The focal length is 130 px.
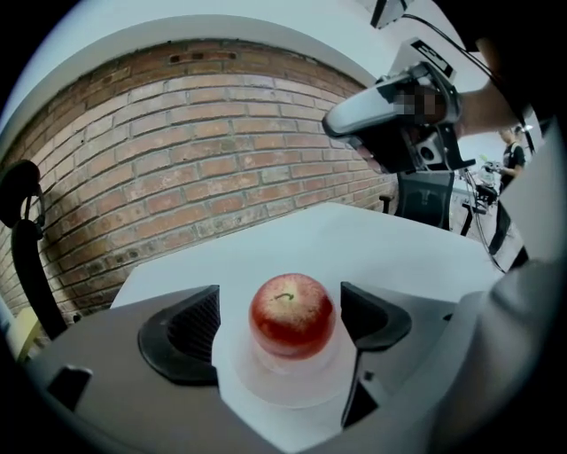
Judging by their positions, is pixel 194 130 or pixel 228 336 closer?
pixel 228 336

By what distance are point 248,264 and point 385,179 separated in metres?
1.192

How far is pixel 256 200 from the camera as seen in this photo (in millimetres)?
437

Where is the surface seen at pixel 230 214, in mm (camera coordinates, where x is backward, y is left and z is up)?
(-406, 166, 36)

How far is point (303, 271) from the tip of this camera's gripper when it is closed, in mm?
131

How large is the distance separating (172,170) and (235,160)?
0.183m

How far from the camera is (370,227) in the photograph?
32.8cm

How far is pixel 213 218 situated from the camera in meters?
0.382

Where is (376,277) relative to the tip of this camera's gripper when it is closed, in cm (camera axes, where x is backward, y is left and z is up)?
(-7.6, -14.6, -3.3)

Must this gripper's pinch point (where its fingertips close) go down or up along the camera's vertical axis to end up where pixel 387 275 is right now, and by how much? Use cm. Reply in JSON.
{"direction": "down", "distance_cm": 3.0}

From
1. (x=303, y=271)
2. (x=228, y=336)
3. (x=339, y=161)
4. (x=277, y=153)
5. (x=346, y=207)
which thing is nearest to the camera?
(x=228, y=336)

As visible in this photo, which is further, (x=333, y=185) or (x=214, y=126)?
(x=333, y=185)

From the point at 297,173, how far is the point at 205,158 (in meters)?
0.316

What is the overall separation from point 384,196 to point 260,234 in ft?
2.417

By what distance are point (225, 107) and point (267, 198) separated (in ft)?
1.052

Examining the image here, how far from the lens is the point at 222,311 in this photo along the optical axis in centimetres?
17.3

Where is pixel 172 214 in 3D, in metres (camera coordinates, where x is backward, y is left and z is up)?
(-0.316, 0.315, 0.032)

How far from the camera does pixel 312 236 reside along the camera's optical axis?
1.120 ft

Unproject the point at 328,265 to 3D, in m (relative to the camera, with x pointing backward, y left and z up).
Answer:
(-0.237, -0.084, -0.075)

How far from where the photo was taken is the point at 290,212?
0.514 meters

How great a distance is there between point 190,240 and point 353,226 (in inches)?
19.01

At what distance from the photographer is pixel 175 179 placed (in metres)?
0.300

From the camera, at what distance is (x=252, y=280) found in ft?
0.753

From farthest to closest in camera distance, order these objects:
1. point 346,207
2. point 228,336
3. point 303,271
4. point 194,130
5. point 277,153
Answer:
point 346,207 → point 277,153 → point 194,130 → point 303,271 → point 228,336

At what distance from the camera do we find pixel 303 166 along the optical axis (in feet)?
1.613

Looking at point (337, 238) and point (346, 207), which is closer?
point (337, 238)

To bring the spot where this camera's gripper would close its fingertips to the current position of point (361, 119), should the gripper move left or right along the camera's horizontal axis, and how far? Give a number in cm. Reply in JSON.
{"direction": "right", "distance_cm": 5.7}
